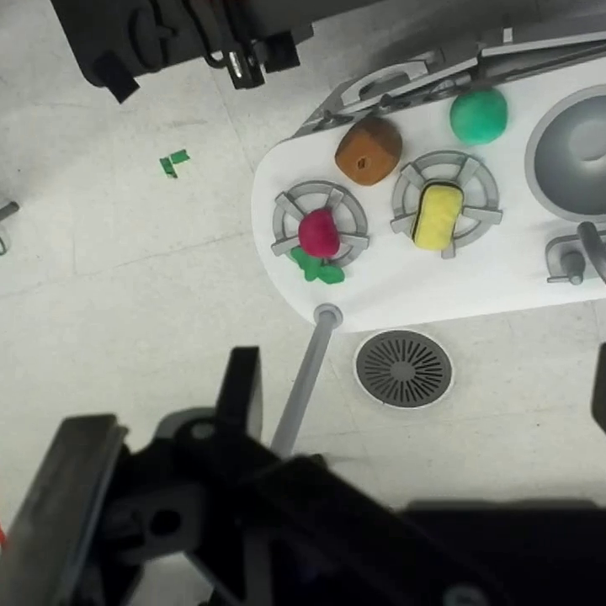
Pulling the yellow sponge-like toy toward the side edge of the photo it's closest to: left or right?
Answer:
Right.
If a marble started at the yellow sponge-like toy and rolled straight toward the right edge of the photo, would it cross the photo's centre line?
Answer:
No.
